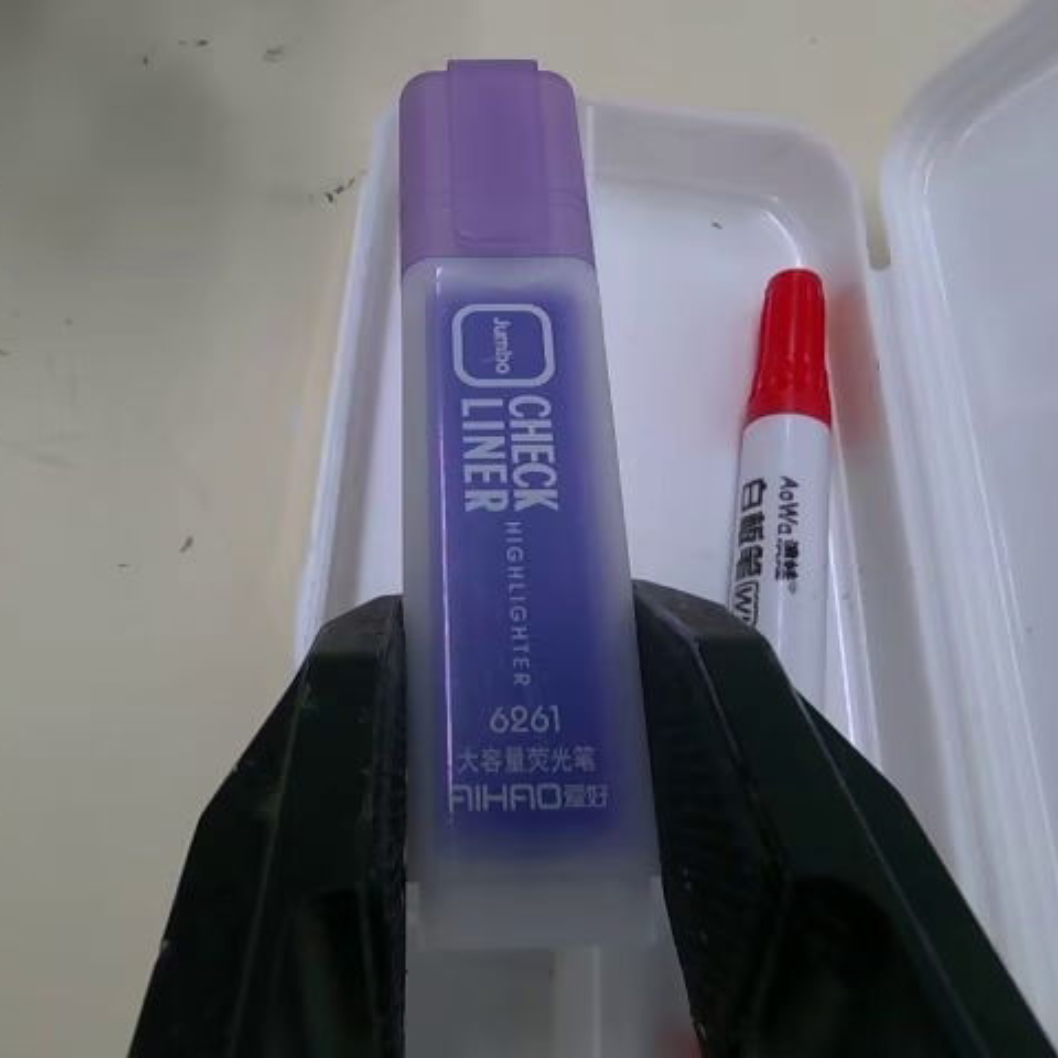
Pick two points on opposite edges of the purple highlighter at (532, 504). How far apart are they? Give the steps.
Actual size ≈ 2.4 cm
Edges: (406, 507), (620, 502)
Size in pixels = √((620 − 406)² + (507 − 502)²) = 214 px
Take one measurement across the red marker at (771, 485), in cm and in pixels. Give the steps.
Actual size ≈ 1.4 cm
Edges: (739, 485), (827, 487)
Size in pixels = √((827 − 739)² + (487 − 485)²) = 88 px
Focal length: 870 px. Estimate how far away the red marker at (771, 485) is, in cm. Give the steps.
Distance from the camera = focal length × actual size ÷ size in pixels = 870 × 1.4 ÷ 88 = 13.8 cm
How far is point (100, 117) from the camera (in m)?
0.168
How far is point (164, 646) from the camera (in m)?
0.131
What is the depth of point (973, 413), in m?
0.130
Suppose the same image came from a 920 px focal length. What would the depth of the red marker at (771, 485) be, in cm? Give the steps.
Distance from the camera = focal length × actual size ÷ size in pixels = 920 × 1.4 ÷ 88 = 14.6 cm
